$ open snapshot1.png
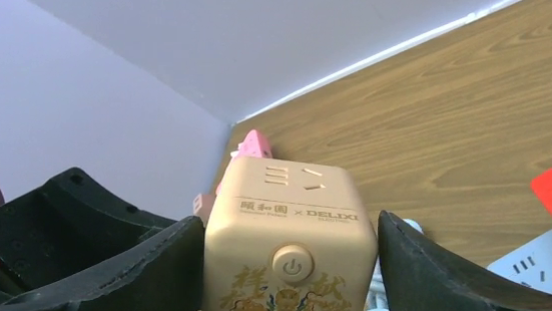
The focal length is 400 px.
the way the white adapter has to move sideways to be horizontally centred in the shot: left.
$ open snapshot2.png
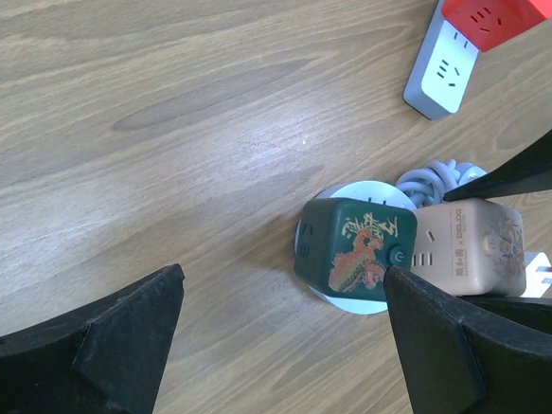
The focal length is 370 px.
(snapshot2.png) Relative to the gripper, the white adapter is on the right.
